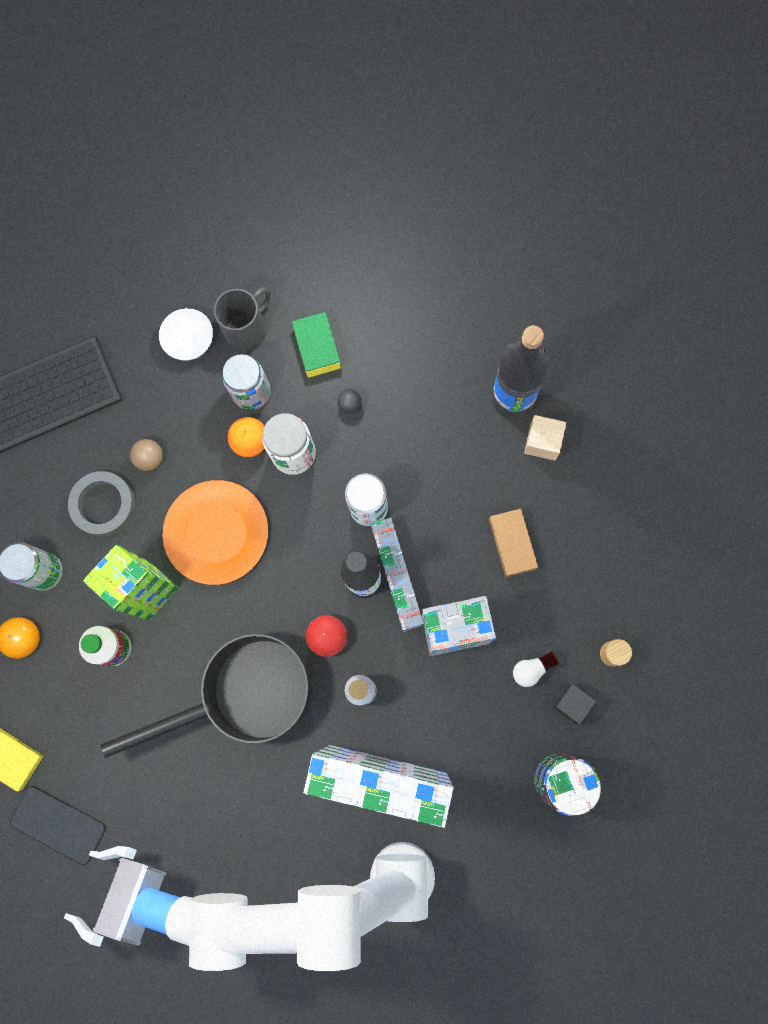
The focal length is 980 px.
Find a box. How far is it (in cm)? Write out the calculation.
Pixel: (458, 625)
Edge pixels: (425, 632), (491, 619)
Apparent span = sqrt((491 - 425)^2 + (632 - 619)^2) = 67 px
Physical span ≈ 10.4 cm
Distance = focal length * physical span / apparent span = 980 * 10.4 / 67 = 152.1 cm
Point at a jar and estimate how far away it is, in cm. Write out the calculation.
Pixel: (246, 382)
Edge pixels: (228, 390), (263, 373)
Apparent span = sqrt((263 - 228)^2 + (390 - 373)^2) = 39 px
Physical span ≈ 6.5 cm
Distance = focal length * physical span / apparent span = 980 * 6.5 / 39 = 163.3 cm
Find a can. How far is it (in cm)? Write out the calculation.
Pixel: (366, 499)
Edge pixels: (359, 475), (374, 521)
Apparent span = sqrt((374 - 359)^2 + (521 - 475)^2) = 48 px
Physical span ≈ 8.3 cm
Distance = focal length * physical span / apparent span = 980 * 8.3 / 48 = 169.5 cm
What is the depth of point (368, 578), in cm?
151.6
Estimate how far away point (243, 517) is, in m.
1.700
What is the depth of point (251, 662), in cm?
165.3
